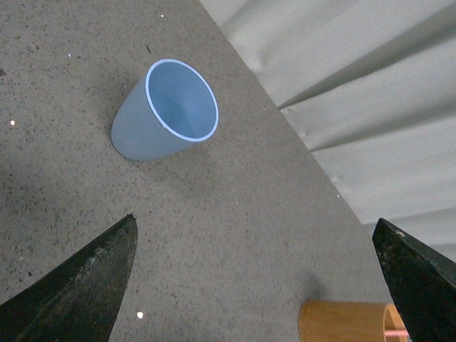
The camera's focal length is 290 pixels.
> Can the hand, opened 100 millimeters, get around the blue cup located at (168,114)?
Yes
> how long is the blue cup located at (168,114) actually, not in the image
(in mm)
112 millimeters, roughly.
